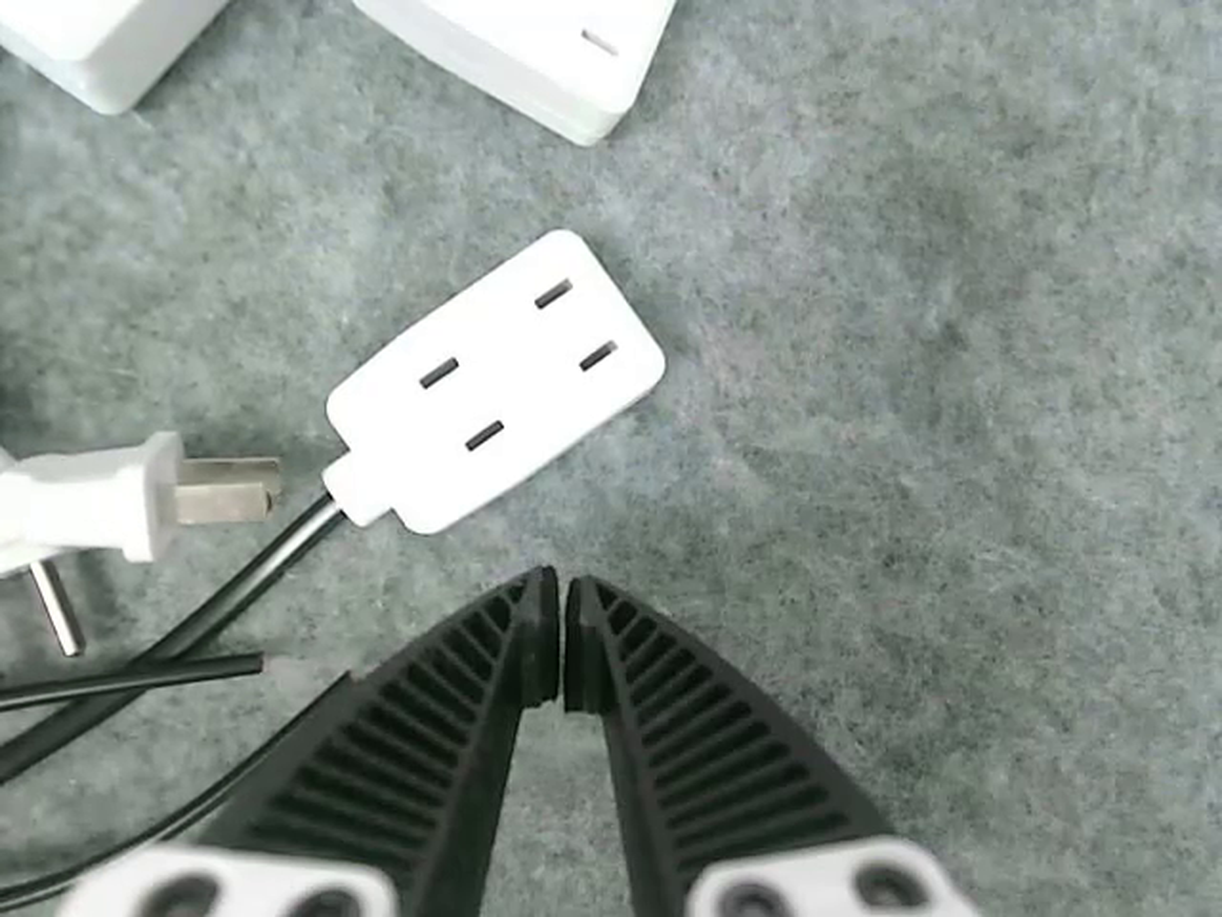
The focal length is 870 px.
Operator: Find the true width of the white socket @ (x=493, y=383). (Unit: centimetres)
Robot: 3.0 cm
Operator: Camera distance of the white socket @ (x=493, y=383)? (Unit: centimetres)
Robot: 14.0 cm
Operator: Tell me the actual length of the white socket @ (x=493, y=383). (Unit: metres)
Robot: 0.057 m
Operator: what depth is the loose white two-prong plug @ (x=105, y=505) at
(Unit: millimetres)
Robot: 128 mm
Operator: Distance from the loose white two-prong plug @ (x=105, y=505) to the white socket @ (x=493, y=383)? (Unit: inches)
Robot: 2.3 in
